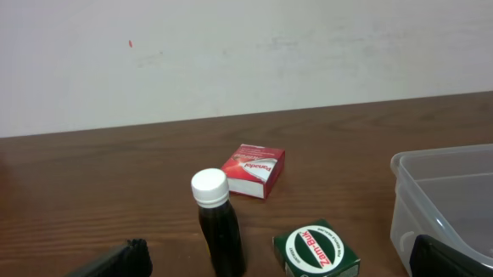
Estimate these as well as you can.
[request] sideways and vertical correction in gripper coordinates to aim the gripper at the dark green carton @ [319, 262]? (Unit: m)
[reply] 0.042 meters to the right, 0.127 meters down
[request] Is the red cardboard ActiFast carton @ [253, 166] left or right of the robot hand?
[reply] left
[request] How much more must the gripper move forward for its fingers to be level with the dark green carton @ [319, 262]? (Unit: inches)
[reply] about 4.4 inches
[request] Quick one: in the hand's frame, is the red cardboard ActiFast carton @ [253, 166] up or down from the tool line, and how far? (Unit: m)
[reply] 0.110 meters down
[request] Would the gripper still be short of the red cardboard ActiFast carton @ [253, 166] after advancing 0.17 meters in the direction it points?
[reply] yes
